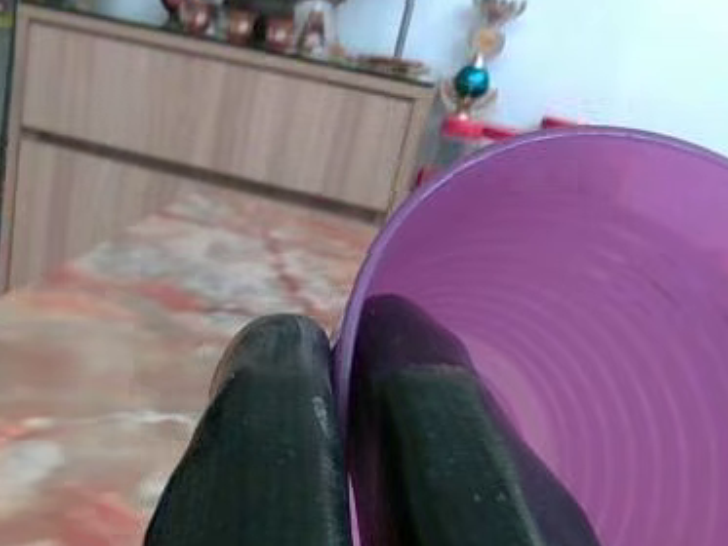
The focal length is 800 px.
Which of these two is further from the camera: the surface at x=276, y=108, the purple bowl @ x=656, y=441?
The surface at x=276, y=108.

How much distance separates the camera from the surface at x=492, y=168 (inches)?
4.3 inches.

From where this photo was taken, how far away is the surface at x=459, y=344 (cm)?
8.7 centimeters.

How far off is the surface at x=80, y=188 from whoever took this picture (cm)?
113.1 centimeters.

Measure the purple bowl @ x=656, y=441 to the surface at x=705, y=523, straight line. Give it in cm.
1.5 centimeters.

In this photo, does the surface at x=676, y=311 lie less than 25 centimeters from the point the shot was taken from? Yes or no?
Yes.

